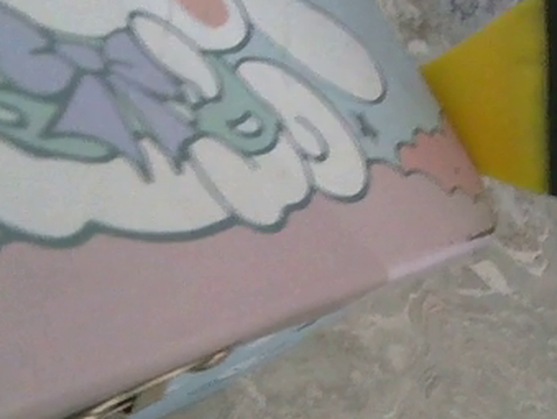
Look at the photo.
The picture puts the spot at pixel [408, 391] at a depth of twenty centimetres.
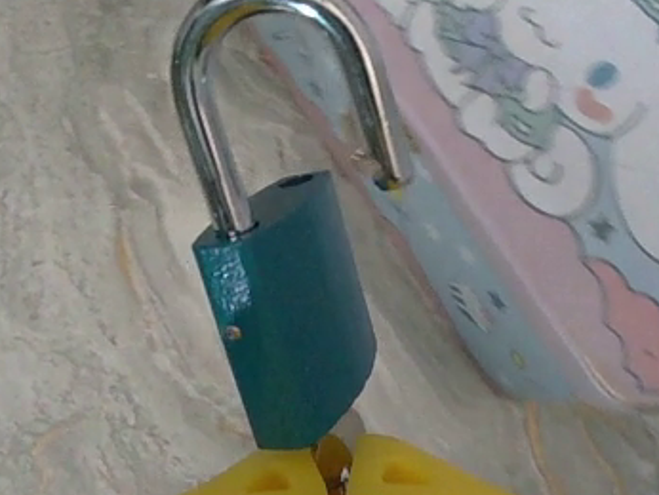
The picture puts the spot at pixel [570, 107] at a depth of seventeen centimetres.
